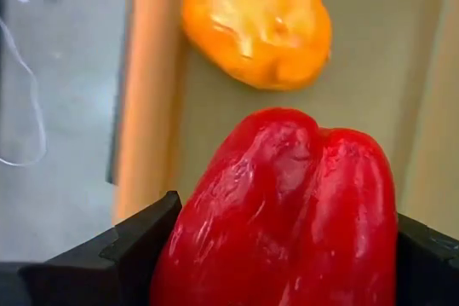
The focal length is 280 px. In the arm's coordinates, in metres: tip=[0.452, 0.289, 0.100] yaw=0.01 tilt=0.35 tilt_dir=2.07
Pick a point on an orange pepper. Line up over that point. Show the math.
Orange pepper: at (265, 37)
Where the gripper would land: (262, 204)
Error right in the picture ≈ -0.001 m
Error up in the picture ≈ 0.079 m
Picture right, in the arm's axes = (cos(yaw), sin(yaw)) = (cos(0.01), sin(0.01)) = (1.000, 0.010)
Picture up, in the arm's axes = (-sin(yaw), cos(yaw)) = (-0.010, 1.000)
Move = error right × picture right + error up × picture up = -0.001 × (1.000, 0.010) + 0.079 × (-0.010, 1.000) = (-0.002, 0.079) m
New position = tip + move = (0.452, 0.289) + (-0.002, 0.079) = (0.450, 0.368) m
Distance to move = √((-0.002)² + 0.079²) = 0.079 m
Lined up before the move (within 0.02 m)? 0.079 ≥ 0.02, so no
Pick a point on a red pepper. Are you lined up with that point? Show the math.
Red pepper: at (282, 242)
Where the gripper would land: (262, 204)
Error right in the picture ≈ 0.008 m
Error up in the picture ≈ 0.000 m
Picture right, in the arm's axes = (cos(yaw), sin(yaw)) = (cos(0.01), sin(0.01)) = (1.000, 0.010)
Picture up, in the arm's axes = (-sin(yaw), cos(yaw)) = (-0.010, 1.000)
Move = error right × picture right + error up × picture up = 0.008 × (1.000, 0.010) + 0.000 × (-0.010, 1.000) = (0.008, 0.000) m
New position = tip + move = (0.452, 0.289) + (0.008, 0.000) = (0.460, 0.289) m
Distance to move = √(0.008² + 0.000²) = 0.008 m
Lined up (within 0.02 m)? 0.008 < 0.02, so yes
